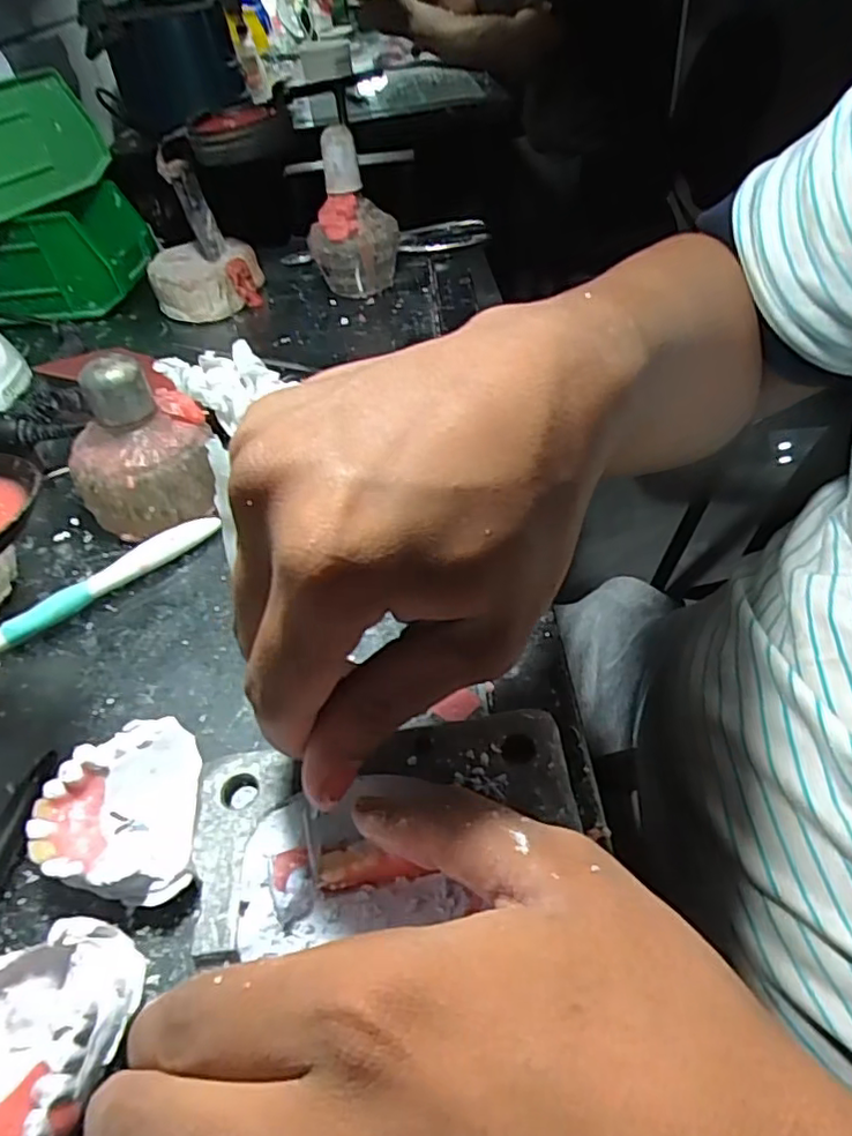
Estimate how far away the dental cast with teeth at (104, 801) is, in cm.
24.2
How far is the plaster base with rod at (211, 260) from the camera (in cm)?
56.7
